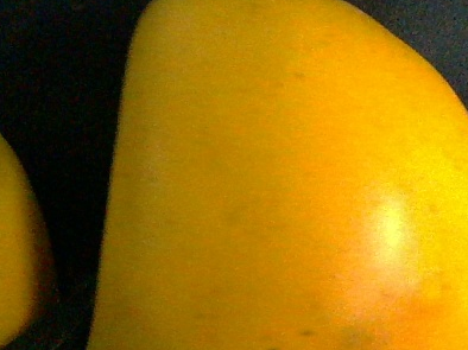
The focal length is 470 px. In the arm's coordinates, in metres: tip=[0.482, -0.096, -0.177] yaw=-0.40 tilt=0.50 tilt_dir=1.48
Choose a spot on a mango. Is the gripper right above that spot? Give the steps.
Mango: pixel (297, 231)
Where the gripper would land: (322, 283)
Error right in the image ~ 0.000 m
Error up in the image ~ 0.017 m
Image right, in the arm's axes = (cos(yaw), sin(yaw)) = (cos(-0.40), sin(-0.40)) = (0.921, -0.389)
Image up, in the arm's axes = (-sin(yaw), cos(yaw)) = (0.389, 0.921)
Move = error right * image right + error up * image up = 0.000 * (0.921, -0.389) + 0.017 * (0.389, 0.921) = (0.007, 0.016) m
New position = tip + move = (0.482, -0.096) + (0.007, 0.016) = (0.489, -0.080) m
Length of the move = sqrt(0.007**2 + 0.016**2) = 0.017 m
Lined up (within 0.02 m)? 0.017 < 0.02, so yes
